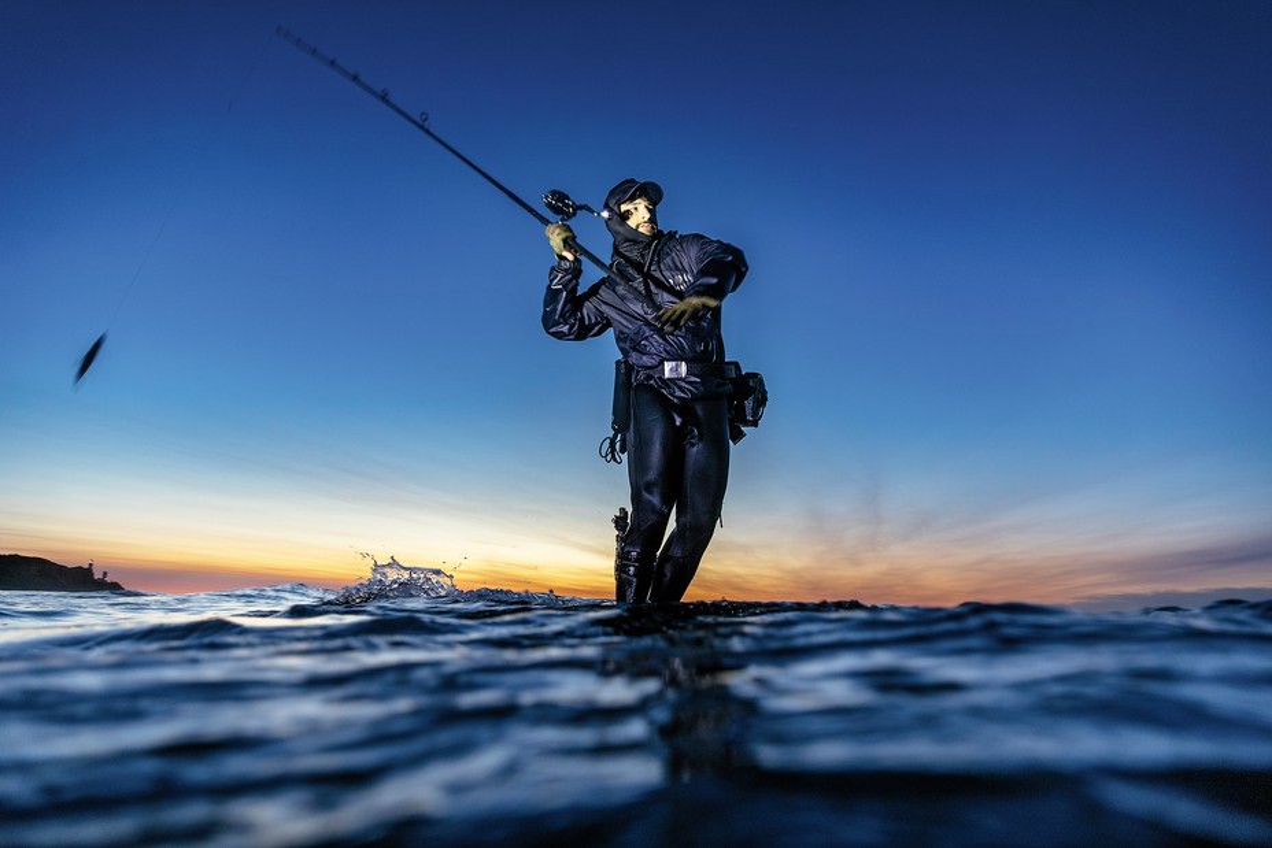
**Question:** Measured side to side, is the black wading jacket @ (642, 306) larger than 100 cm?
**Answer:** No

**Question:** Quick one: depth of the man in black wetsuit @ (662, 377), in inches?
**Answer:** 116.9

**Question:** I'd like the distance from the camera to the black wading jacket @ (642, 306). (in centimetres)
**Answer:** 311.5

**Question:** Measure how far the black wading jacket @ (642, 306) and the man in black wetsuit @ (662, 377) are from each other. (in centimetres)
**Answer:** 33.2

